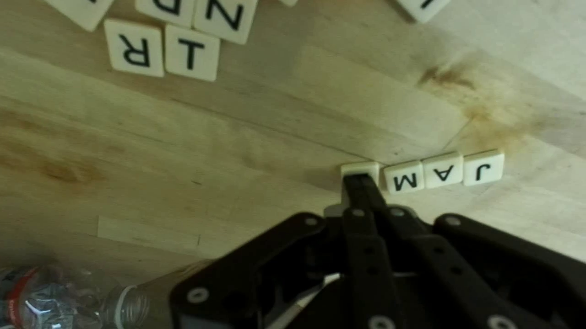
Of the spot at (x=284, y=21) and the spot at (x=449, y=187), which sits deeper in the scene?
Farther: the spot at (x=449, y=187)

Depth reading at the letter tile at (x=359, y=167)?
Estimated at 6.6 inches.

